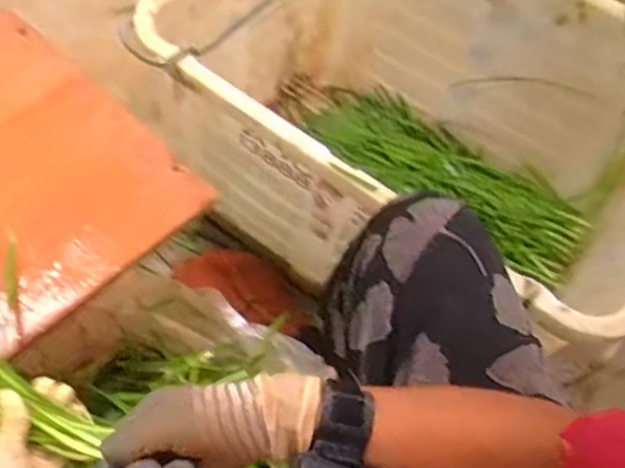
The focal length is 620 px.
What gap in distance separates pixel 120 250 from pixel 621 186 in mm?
842

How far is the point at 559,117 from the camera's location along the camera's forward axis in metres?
1.133

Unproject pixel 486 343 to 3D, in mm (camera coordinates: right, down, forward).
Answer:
(132, 89, 517)

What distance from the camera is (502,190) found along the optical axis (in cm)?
109.2

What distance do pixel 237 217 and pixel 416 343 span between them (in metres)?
0.502

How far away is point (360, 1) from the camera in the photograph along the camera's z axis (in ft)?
3.787

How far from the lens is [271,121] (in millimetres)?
724

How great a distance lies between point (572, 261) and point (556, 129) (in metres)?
0.247

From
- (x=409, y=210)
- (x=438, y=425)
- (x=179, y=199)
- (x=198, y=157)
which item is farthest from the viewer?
(x=198, y=157)

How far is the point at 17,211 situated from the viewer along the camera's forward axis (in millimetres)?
599

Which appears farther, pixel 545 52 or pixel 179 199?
pixel 545 52

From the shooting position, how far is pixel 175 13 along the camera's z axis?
85.3 cm

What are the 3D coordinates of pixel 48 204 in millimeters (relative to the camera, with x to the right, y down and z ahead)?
(-273, -31, 613)

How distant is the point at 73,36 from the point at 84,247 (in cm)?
82.6

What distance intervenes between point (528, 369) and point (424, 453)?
14.5cm

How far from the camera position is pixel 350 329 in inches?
23.75

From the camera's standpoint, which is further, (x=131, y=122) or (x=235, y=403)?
(x=131, y=122)

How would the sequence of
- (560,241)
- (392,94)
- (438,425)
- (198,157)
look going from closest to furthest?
(438,425) → (198,157) → (560,241) → (392,94)

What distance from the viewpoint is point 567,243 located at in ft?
3.352

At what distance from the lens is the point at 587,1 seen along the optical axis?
953 mm

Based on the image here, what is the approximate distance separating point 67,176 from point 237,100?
0.700 feet

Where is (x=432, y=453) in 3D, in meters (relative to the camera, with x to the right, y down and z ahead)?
(0.076, 0.144, 0.414)

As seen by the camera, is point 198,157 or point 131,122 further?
point 198,157
